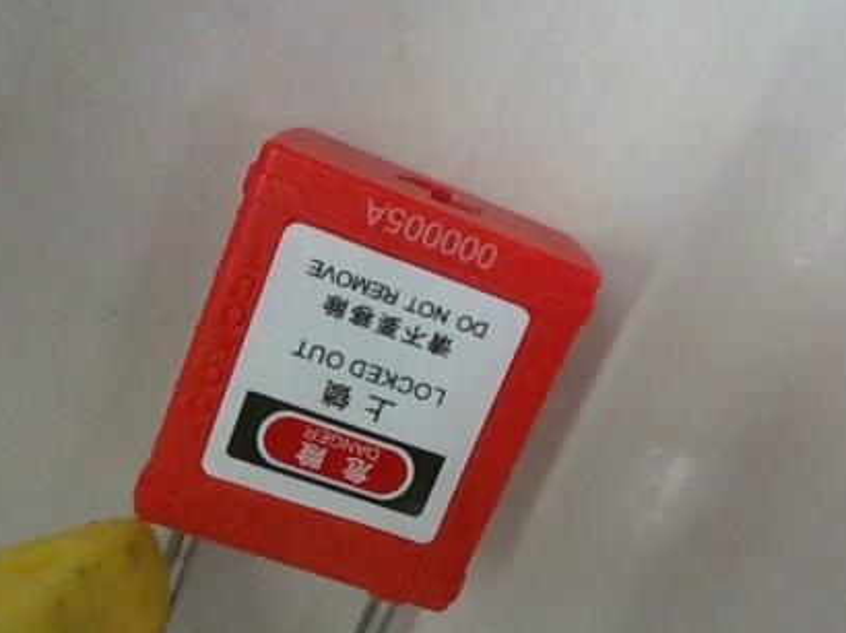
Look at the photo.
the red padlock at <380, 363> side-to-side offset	left 1.6 cm
